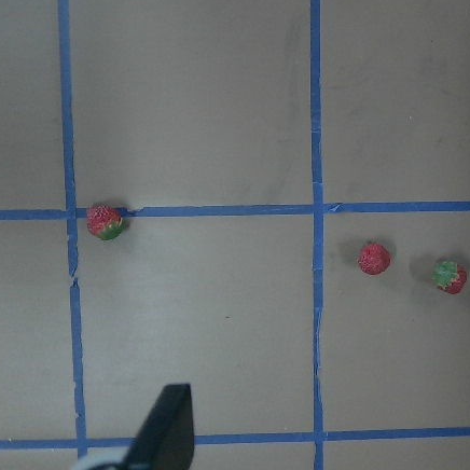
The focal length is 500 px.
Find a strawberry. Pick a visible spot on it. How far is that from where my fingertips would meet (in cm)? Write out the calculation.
Where the fingertips would meet: at (341, 393), depth ≈ 16.0 cm
Strawberry: at (106, 222), depth ≈ 46.7 cm
Forward = object depth − fingertip depth = 46.7 − 16.0 = 30.7 cm
Right of the fingertips ≈ -19.6 cm
Down from the fingertips ≈ -4.9 cm
Distance = √(forward² + right² + down²) = √(30.7² + (-19.6)² + (-4.9)²) = 36.8 cm
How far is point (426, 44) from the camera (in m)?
0.492
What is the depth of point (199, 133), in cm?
49.1
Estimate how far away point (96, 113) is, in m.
0.486
